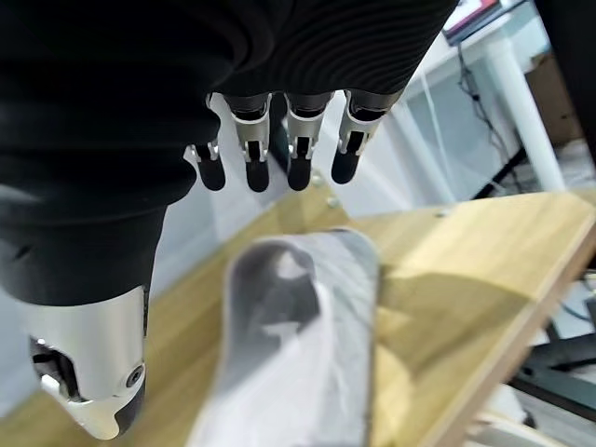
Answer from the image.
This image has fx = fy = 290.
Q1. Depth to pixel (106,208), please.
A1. Around 2.0 in

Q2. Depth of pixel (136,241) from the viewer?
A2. Around 2.4 in

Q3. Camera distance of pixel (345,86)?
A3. Around 3.2 in

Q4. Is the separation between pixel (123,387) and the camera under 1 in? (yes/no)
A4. No

